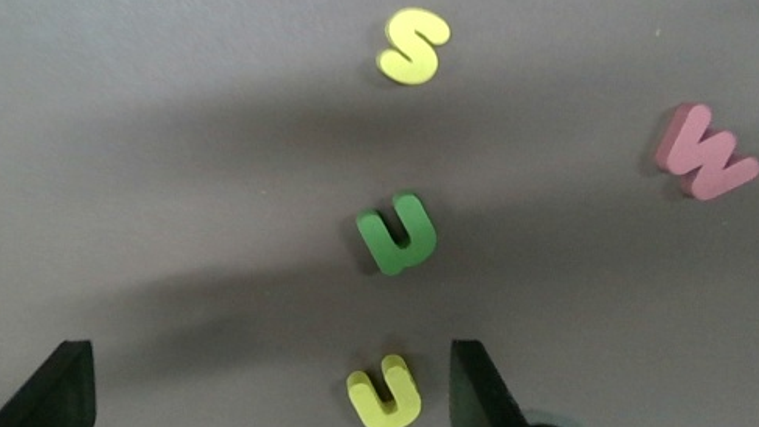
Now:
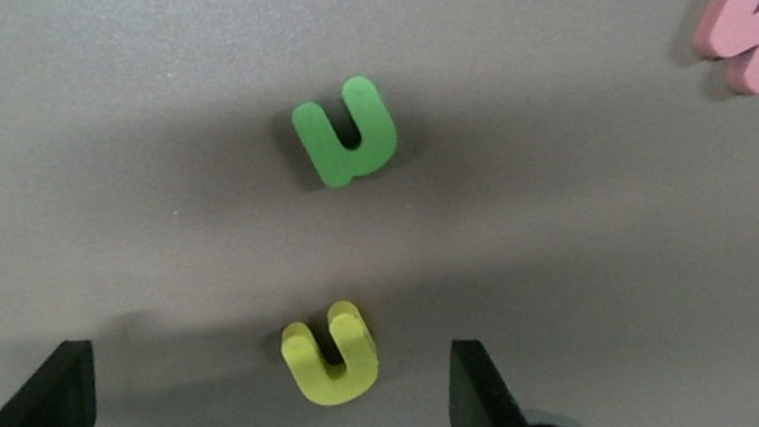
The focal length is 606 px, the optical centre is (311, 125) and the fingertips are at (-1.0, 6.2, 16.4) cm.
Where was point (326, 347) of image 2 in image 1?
[380, 388]
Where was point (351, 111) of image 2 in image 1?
[402, 220]
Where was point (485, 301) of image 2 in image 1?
[502, 354]
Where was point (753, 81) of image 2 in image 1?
[698, 191]
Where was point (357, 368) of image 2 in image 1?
[405, 405]
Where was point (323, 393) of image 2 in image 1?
[379, 424]
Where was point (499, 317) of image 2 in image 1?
[513, 364]
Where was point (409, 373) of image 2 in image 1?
[443, 407]
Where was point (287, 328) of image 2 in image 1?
[350, 375]
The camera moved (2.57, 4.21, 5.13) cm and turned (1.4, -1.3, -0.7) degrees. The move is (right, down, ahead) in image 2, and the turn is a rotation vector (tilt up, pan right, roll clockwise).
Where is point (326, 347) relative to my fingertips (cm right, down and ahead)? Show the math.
Same point in image 1: (380, 388)
Lens distortion: small
Corrected for the turn = (380, 388) rotated by (-1.4, 1.3, 0.7) degrees = (391, 407)
Parallax in x = 391 - 326 = 65 px
Pixels from centre = 391 - 311 = 80 px
Depth = (focal length × move right - pixels from centre × move ahead) / parallax = (606 × 2.57 - 80 × 5.13) / 65 = (1557.42 - 410.4) / 65 = 1147.02 / 65 = 17.6 cm
Right of the camera = (x - centre x) × depth / focal length = (326 - 311) × 17.6 / 606 = 0.4 cm
Down from the camera = (y - centre y) × depth / focal length = (347 - 125) × 17.6 / 606 = 6.4 cm
Offset = (right, down, depth) - fingertips = (0.4, 6.4, 17.6) - (-1.0, 6.2, 16.4) = (1.4, 0.2, 1.2) cm
Between the fingers? maybe
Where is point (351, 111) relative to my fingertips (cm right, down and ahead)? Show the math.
Same point in image 1: (402, 220)
Lens distortion: small
Corrected for the turn = (402, 220) rotated by (-1.4, 1.3, 0.7) degrees = (415, 237)
Parallax in y = 237 - 111 = 126 px
Pixels from centre = 237 - 125 = 112 px
Depth = (focal length × move down - pixels from centre × move ahead) / parallax = (606 × 4.21 - 112 × 5.13) / 126 = (2551.26 - 574.56) / 126 = 1976.7 / 126 = 15.7 cm
Right of the camera = (x - centre x) × depth / focal length = (351 - 311) × 15.7 / 606 = 1.0 cm
Down from the camera = (y - centre y) × depth / focal length = (111 - 125) × 15.7 / 606 = -0.4 cm
Offset = (right, down, depth) - fingertips = (1.0, -0.4, 15.7) - (-1.0, 6.2, 16.4) = (2.0, -6.6, -0.7) cm
Between the fingers? no
